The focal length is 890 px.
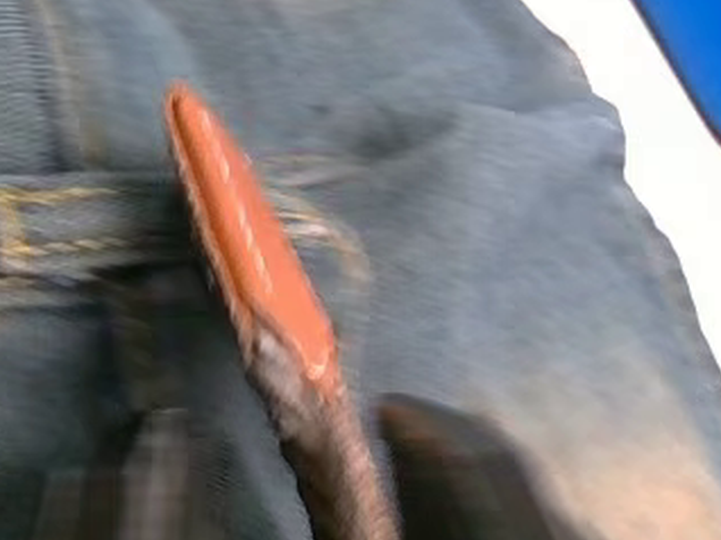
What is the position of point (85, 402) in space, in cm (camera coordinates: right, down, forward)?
(-4.1, 1.9, 12.6)

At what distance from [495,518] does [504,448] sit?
0.014 meters

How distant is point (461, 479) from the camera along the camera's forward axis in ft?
0.258

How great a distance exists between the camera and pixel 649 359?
28.6 cm

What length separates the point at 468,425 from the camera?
3.54 inches

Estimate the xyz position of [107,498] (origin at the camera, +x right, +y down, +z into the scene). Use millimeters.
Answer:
(-21, 19, 70)

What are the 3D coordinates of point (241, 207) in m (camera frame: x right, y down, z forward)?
(-0.015, -0.007, 0.108)

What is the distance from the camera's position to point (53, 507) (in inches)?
2.71

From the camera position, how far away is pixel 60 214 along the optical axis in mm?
139

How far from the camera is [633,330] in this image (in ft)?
0.939

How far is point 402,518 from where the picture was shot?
0.281 feet

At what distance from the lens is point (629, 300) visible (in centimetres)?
29.5

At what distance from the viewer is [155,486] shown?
0.237ft
